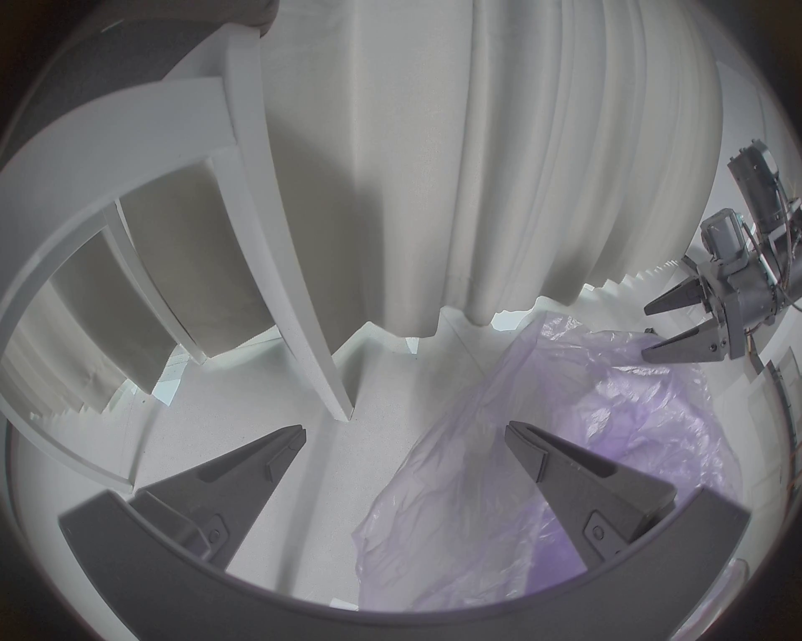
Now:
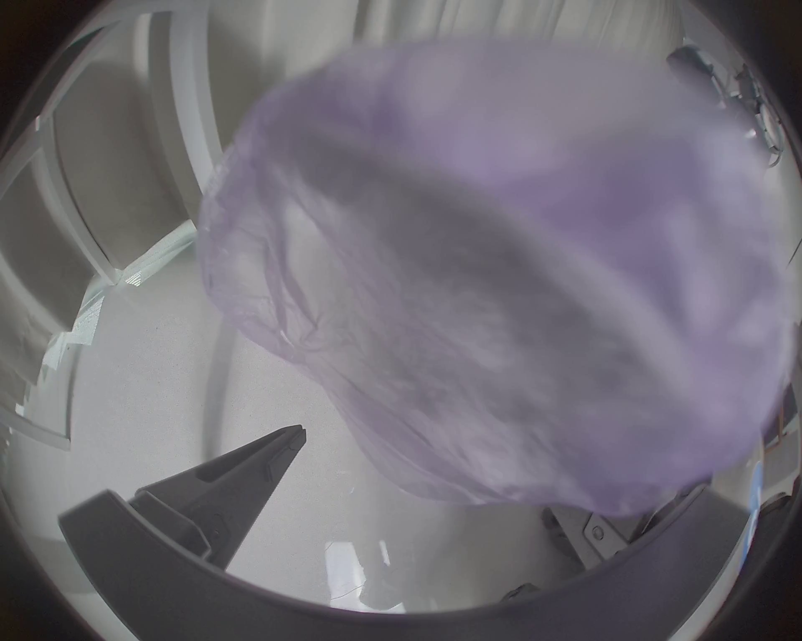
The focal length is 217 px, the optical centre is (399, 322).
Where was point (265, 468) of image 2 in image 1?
on the gripper
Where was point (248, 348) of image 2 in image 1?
[337, 493]
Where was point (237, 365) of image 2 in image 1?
[325, 505]
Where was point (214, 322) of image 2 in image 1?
[305, 456]
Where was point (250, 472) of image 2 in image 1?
on the gripper
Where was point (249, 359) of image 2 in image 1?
[338, 503]
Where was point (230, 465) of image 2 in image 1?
on the gripper
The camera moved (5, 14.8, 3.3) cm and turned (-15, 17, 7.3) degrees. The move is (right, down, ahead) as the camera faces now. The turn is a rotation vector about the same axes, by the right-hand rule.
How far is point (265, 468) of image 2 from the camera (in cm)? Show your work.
Match in image 1: it moves with the camera, so can't triangulate
Depth ≈ 6.3 cm
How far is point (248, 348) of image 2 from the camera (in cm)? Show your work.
Match in image 1: (337, 493)
Lens distortion: too large to triangulate
Depth ≈ 23.1 cm
